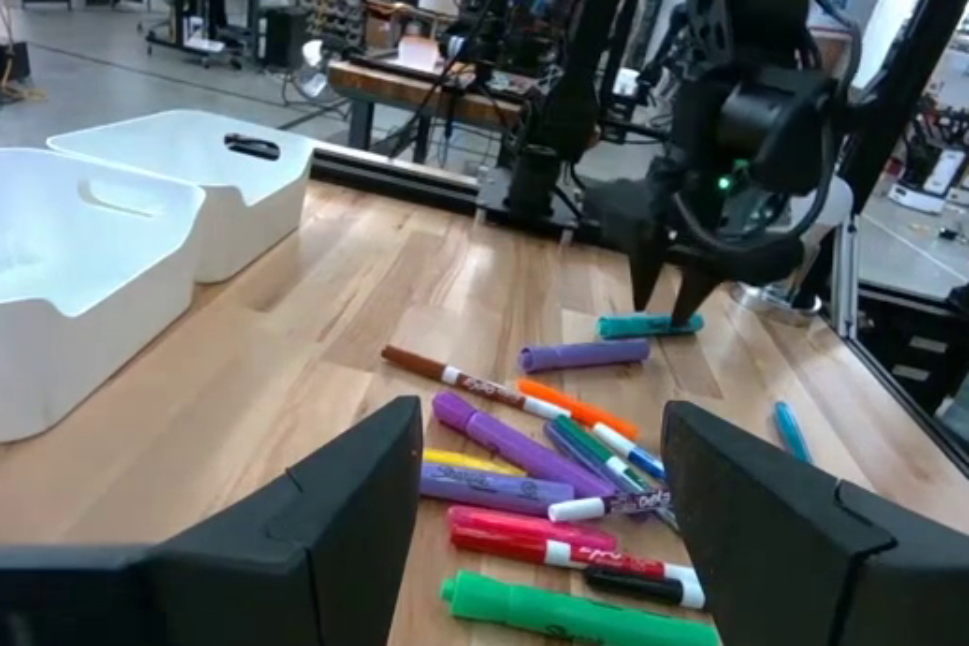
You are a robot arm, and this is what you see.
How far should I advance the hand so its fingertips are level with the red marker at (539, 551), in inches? around 5.4 inches
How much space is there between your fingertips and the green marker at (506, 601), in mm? around 176 millimetres
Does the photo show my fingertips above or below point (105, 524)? above
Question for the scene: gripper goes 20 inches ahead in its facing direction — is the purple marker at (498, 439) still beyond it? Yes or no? no
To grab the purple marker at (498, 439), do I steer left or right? left
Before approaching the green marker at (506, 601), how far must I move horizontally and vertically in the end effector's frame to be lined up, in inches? left: 0.3 inches, down: 5.6 inches
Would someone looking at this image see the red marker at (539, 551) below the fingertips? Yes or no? yes
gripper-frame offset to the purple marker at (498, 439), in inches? left: 0.5 inches, down: 5.1 inches, forward: 8.5 inches
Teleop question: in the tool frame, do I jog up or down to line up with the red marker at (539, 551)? down
